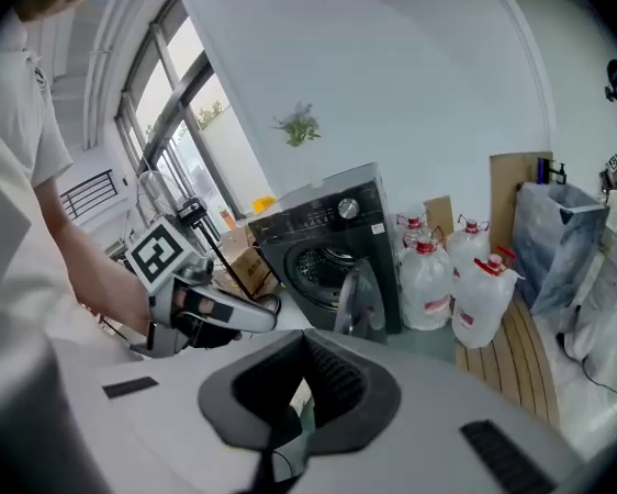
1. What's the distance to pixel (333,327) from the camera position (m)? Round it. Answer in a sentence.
The range from the camera to pixel (333,327) is 0.99 metres.
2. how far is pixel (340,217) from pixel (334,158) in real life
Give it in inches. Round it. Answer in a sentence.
The distance from pixel (334,158) to pixel (340,217) is 30 inches.
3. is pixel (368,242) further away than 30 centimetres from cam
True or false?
True
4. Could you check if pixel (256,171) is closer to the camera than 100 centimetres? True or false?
False
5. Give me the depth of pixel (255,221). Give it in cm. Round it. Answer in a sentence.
Relative to the camera, pixel (255,221) sits at a depth of 73 centimetres.
